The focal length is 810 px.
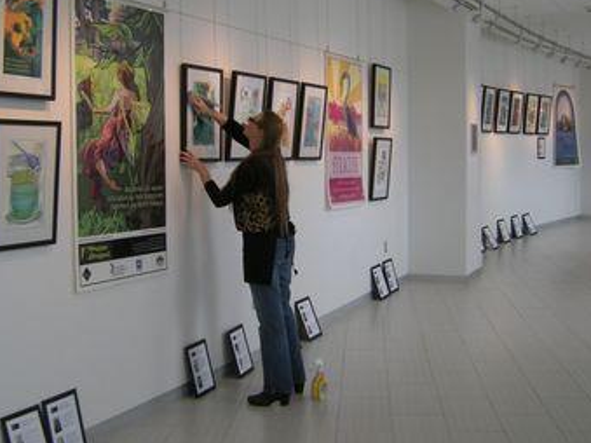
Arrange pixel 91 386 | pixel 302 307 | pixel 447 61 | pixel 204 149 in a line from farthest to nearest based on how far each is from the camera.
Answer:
pixel 447 61, pixel 302 307, pixel 204 149, pixel 91 386

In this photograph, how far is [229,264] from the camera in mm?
6460

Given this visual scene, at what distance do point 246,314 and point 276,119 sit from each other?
6.27 ft

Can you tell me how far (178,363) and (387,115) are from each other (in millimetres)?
5429

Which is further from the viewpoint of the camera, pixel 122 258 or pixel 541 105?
pixel 541 105

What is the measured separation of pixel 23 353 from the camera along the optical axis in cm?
434

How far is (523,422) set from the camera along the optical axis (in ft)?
17.9

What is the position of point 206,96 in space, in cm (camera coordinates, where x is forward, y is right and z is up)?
(599, -66, 93)

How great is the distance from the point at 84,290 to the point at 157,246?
2.59 feet

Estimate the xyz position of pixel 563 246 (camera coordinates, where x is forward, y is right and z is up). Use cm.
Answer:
(1529, 487, -45)

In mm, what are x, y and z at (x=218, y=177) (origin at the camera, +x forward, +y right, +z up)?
(6248, -596, 345)

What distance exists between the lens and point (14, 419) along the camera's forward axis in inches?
167

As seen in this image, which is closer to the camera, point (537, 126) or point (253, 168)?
point (253, 168)

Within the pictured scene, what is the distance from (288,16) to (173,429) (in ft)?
13.3

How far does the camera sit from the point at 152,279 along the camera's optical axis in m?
5.46

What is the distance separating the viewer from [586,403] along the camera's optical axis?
19.3 ft

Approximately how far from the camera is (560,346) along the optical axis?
7.62 metres

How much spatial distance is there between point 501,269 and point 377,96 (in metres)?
3.96

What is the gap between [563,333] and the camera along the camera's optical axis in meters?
8.15

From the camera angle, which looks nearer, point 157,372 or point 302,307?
point 157,372

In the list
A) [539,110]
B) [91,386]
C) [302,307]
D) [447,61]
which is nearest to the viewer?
[91,386]

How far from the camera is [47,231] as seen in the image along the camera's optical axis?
443 centimetres

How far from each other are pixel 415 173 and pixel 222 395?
6.06 meters
